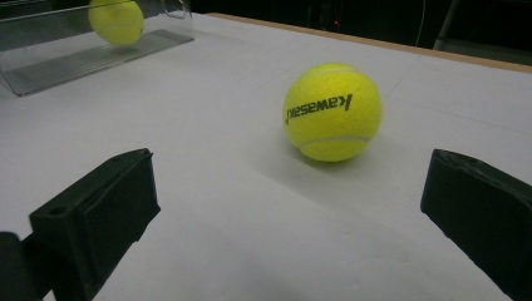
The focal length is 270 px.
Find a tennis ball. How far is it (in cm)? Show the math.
Pixel: (333, 104)
Endpoints: (302, 151), (361, 72)
Span in pixels = √((361 − 302)² + (151 − 72)²) = 99 px
Physical span ≈ 6.0 cm
Depth = focal length × physical span / span in pixels = 270 × 6.0 / 99 = 16.4 cm
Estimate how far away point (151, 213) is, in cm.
8.5
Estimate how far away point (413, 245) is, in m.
0.14
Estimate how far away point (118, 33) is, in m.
0.35
